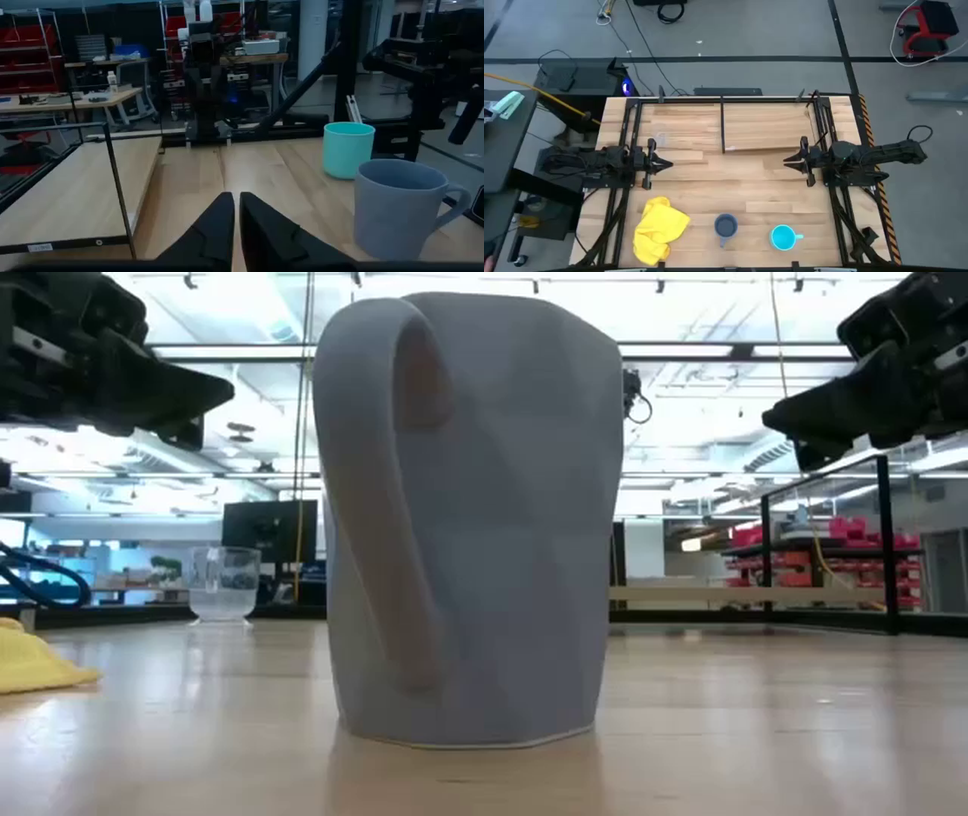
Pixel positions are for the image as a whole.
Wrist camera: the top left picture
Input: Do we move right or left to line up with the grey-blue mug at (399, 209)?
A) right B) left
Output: A
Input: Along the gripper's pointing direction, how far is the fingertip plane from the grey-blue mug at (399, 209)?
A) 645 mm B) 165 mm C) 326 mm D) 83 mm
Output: B
